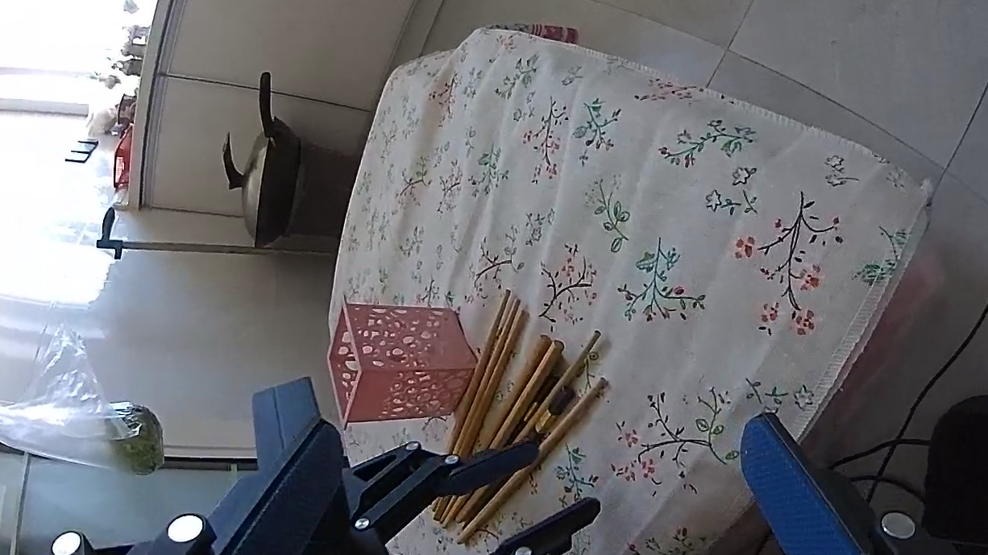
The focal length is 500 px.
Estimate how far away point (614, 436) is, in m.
0.269
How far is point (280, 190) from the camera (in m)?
1.018
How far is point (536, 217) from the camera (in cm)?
34.2
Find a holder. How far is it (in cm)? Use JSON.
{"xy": [398, 364], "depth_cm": 34.9}
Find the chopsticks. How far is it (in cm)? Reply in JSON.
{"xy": [527, 406], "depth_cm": 32.6}
